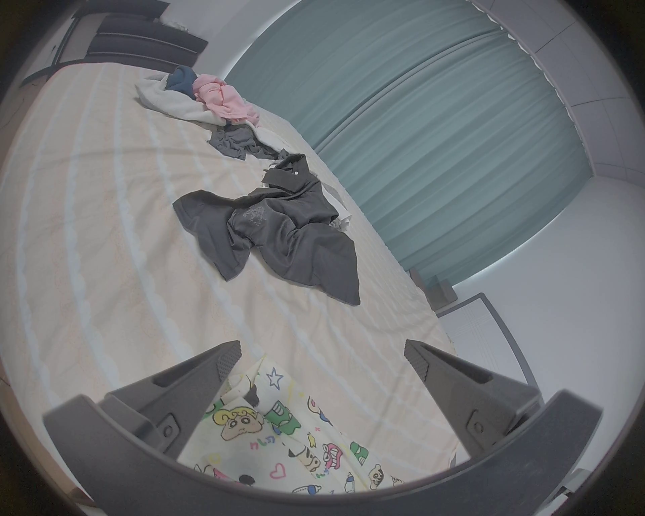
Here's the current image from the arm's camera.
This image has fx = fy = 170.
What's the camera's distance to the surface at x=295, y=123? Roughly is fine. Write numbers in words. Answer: One hundred thirty-one centimetres
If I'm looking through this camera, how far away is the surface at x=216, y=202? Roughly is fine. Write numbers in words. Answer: Twenty-four centimetres
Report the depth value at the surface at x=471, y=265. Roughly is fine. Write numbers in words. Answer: One hundred twenty-nine centimetres
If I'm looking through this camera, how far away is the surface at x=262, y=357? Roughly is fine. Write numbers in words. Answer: Twenty centimetres
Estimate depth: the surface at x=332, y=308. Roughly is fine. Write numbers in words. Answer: Thirty-six centimetres
